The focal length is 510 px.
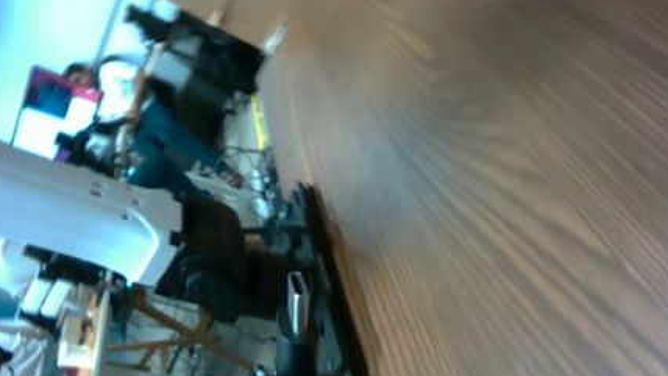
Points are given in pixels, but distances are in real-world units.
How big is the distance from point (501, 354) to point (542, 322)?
0.110 ft

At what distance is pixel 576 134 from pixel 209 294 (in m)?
0.286

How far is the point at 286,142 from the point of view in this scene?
0.701 metres

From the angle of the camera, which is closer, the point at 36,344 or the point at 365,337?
the point at 365,337

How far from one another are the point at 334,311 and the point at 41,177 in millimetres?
256

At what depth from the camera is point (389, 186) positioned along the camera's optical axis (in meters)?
0.464

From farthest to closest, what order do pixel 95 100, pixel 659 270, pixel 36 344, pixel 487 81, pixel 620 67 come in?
pixel 95 100 > pixel 36 344 > pixel 487 81 > pixel 620 67 > pixel 659 270

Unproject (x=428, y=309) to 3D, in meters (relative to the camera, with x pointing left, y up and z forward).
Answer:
(-0.068, -0.089, 0.370)

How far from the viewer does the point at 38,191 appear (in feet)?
1.075

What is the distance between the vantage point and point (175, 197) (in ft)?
1.330

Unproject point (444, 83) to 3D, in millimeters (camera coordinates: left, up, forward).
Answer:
(-95, 90, 450)

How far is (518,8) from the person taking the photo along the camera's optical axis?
15.89 inches

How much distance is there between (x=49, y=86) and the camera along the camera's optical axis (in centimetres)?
319.1

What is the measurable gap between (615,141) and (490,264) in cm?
10.5

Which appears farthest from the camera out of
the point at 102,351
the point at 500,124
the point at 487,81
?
the point at 102,351

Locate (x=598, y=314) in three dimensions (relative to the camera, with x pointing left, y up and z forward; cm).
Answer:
(-13.9, -6.7, 26.9)

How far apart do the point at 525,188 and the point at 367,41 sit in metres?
0.324

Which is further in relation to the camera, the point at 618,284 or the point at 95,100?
the point at 95,100

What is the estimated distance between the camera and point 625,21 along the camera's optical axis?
12.61 inches

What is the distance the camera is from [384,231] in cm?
44.7

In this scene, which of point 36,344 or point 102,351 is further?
point 36,344

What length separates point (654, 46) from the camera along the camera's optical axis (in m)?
0.299

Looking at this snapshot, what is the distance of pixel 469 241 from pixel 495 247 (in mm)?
25
